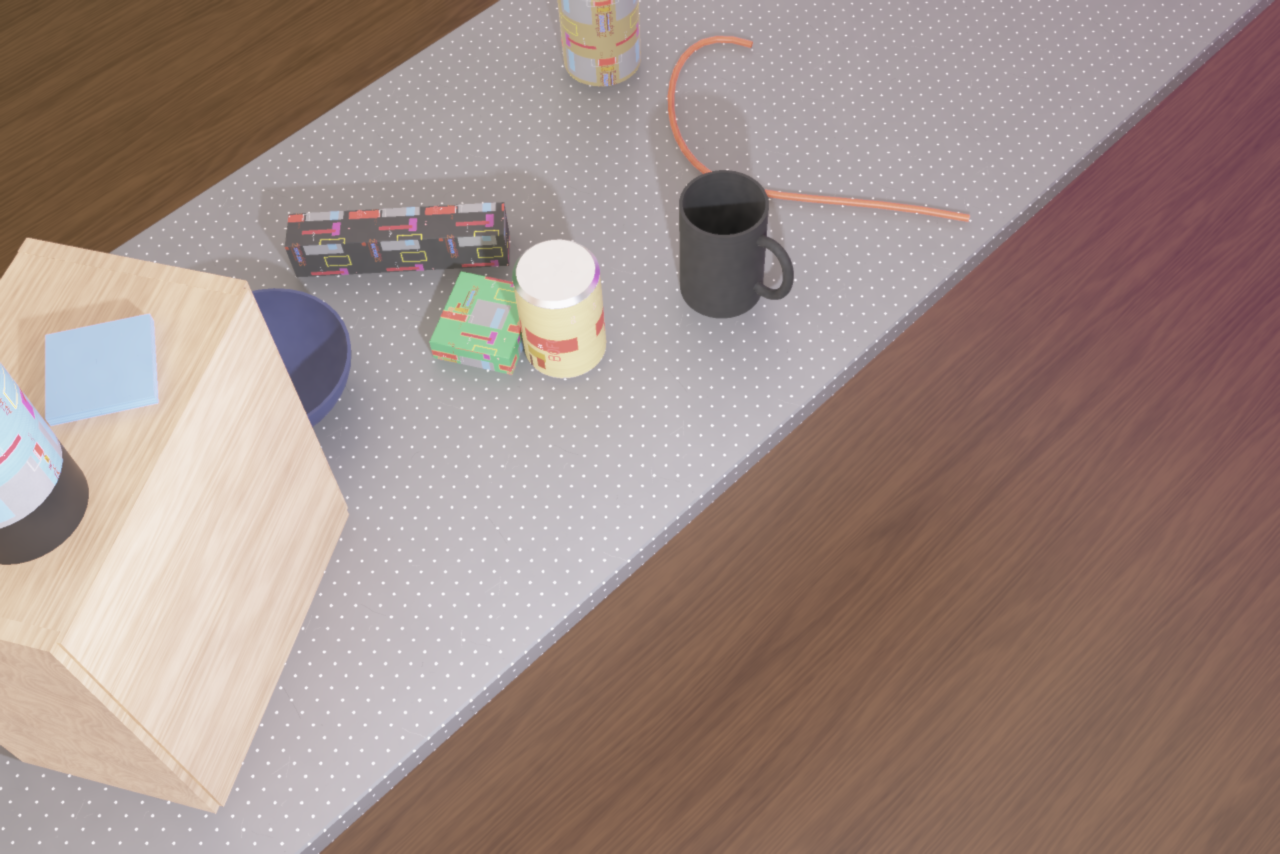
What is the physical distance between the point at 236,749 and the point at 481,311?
0.433 metres

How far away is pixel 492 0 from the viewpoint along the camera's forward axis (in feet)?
9.408

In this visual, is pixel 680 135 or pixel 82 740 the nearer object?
pixel 82 740

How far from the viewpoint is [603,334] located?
117.8 cm

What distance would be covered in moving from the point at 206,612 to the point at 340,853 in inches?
44.00

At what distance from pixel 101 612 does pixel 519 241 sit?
61.5 cm

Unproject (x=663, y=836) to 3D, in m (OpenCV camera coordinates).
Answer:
(0.034, 0.584, 1.898)

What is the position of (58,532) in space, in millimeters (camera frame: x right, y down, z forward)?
(-333, 60, 761)

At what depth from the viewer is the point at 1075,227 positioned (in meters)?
2.477

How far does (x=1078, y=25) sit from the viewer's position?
1.415 m

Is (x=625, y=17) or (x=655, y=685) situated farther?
(x=655, y=685)

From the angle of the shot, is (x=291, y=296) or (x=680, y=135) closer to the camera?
(x=291, y=296)

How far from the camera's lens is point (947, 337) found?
92.57 inches

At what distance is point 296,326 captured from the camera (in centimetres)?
120.0

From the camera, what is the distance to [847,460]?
2222 millimetres

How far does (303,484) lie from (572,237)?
396 mm

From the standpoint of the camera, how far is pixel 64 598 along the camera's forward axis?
75.0 cm
